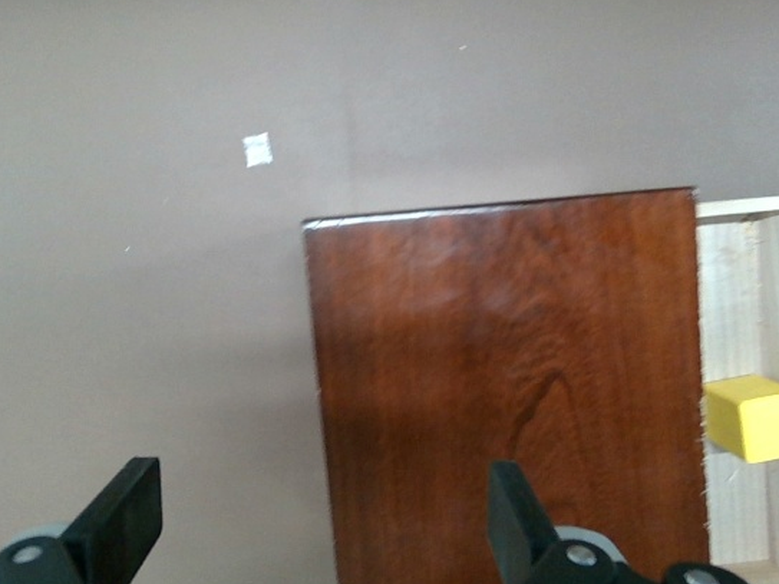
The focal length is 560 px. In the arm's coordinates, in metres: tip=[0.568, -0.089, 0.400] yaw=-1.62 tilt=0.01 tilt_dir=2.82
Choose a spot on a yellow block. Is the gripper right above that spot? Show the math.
Yellow block: pixel (755, 415)
Going straight down, the gripper lands at: (345, 327)
Error right in the image ≈ 0.301 m
Error up in the image ≈ -0.082 m
Image right, in the arm's axes = (cos(yaw), sin(yaw)) = (cos(-1.62), sin(-1.62)) = (-0.049, -0.999)
Image up, in the arm's axes = (-sin(yaw), cos(yaw)) = (0.999, -0.049)
Move = error right · image right + error up · image up = 0.301 · (-0.049, -0.999) + (-0.082) · (0.999, -0.049) = (-0.097, -0.297) m
New position = tip + move = (0.568, -0.089) + (-0.097, -0.297) = (0.471, -0.386) m
Length of the move = √((-0.097)² + (-0.297)²) = 0.312 m
Lined up (within 0.02 m)? 0.312 ≥ 0.02, so no
